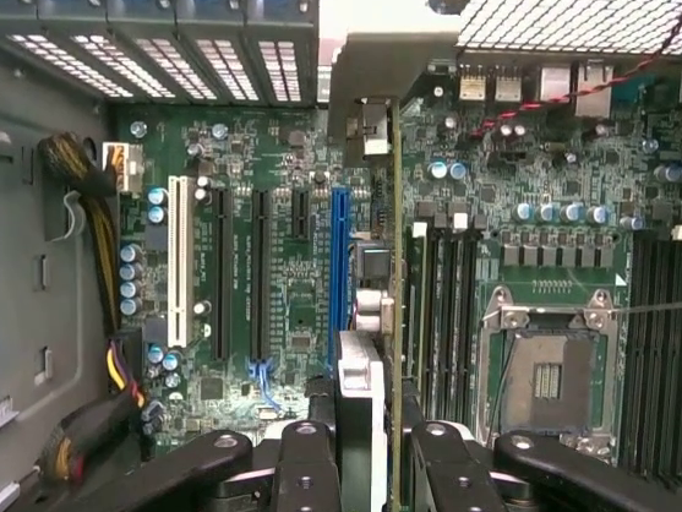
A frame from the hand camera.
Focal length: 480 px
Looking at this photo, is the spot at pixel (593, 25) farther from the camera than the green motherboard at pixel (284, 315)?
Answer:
No
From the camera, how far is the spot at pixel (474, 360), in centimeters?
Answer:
About 26.4 centimeters
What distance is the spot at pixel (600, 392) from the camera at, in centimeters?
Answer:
About 27.0 centimeters
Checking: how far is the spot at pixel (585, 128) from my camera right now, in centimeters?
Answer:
About 25.6 centimeters
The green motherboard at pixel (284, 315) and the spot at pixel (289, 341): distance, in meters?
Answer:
About 0.014 meters
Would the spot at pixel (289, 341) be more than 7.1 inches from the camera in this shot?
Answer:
Yes
